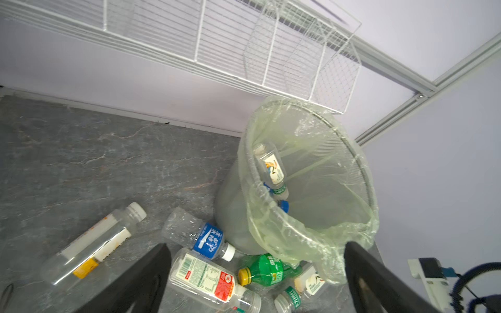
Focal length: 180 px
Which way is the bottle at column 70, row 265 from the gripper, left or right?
Left, judging by the image.
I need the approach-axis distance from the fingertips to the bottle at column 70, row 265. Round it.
The bottle at column 70, row 265: 11 cm.
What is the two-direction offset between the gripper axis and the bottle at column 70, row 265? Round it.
Move 29 cm left and 19 cm down.
